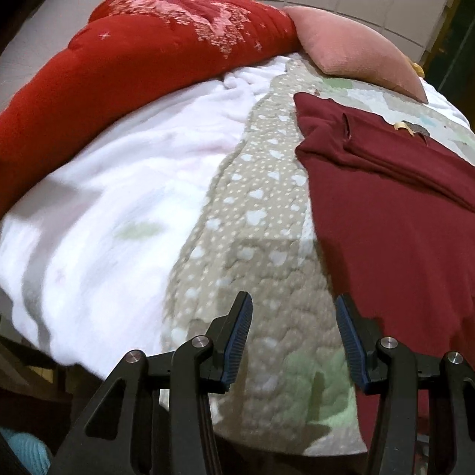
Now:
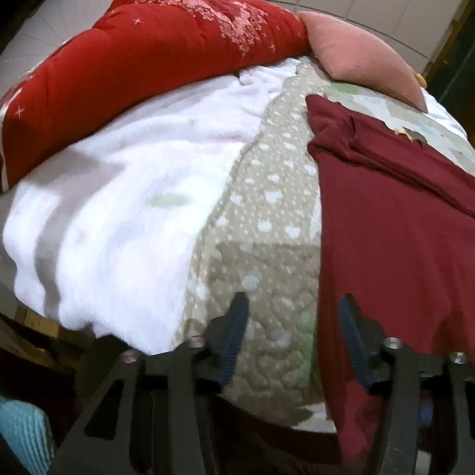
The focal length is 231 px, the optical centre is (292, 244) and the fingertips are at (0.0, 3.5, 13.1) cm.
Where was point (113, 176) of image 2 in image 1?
[90, 204]
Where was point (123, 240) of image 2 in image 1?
[96, 279]
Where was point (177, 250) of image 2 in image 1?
[149, 290]
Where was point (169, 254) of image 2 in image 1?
[142, 295]
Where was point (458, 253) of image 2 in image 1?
[467, 256]
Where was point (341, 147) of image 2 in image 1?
[333, 150]
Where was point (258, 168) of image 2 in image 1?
[239, 183]
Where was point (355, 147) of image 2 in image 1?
[350, 148]
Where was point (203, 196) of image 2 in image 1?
[178, 221]
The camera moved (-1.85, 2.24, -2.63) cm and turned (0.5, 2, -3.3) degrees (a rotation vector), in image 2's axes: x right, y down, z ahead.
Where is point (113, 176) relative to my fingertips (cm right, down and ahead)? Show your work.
Same point in image 1: (90, 204)
Lens distortion: too large to triangulate
Depth by eye ≈ 18.3 cm
Right of the camera ≈ -19.1 cm
Down from the camera ≈ -7.3 cm
From the fingertips = (right, down, depth) − fingertips = (-19.1, -7.3, 18.3) − (0.0, 3.5, 13.1) = (-19.1, -10.8, 5.2) cm
Would closing now pinch that exact spot? no
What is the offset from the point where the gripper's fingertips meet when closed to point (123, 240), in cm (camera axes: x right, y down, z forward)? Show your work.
Same point in image 1: (96, 279)
Lens distortion: too large to triangulate
Depth by eye ≈ 14.9 cm
Right of the camera ≈ -13.6 cm
Down from the camera ≈ -0.3 cm
From the fingertips = (right, down, depth) − fingertips = (-13.6, -0.3, 14.9) − (0.0, 3.5, 13.1) = (-13.6, -3.8, 1.8) cm
Would closing now pinch that exact spot? no
